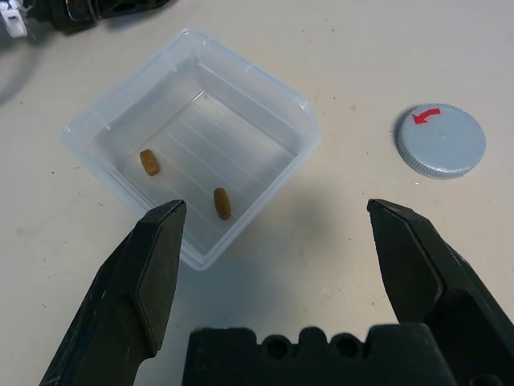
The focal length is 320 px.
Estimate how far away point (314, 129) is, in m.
0.20
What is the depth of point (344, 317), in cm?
17.5
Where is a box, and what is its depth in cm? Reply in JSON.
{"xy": [121, 121], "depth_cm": 20.4}
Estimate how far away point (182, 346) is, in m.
0.17
